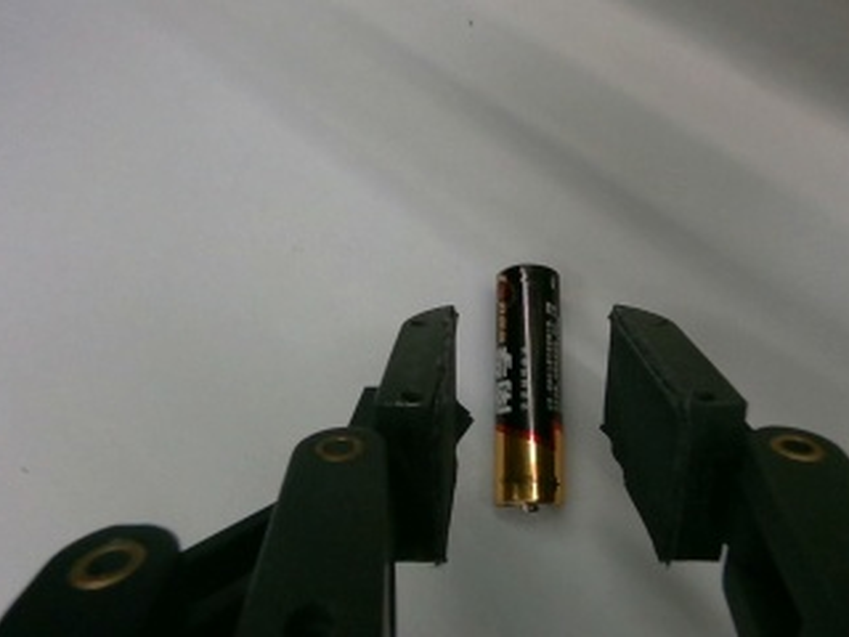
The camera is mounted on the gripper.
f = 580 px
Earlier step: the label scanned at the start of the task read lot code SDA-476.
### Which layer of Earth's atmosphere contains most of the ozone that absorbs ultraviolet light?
Most of that ozone is in the stratosphere.

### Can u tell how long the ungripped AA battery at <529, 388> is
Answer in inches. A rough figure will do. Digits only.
2

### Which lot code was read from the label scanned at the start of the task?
SDA-476

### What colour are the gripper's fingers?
Black

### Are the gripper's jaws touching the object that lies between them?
No, there is a gap on both sides of it.

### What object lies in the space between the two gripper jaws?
A cylindrical battery

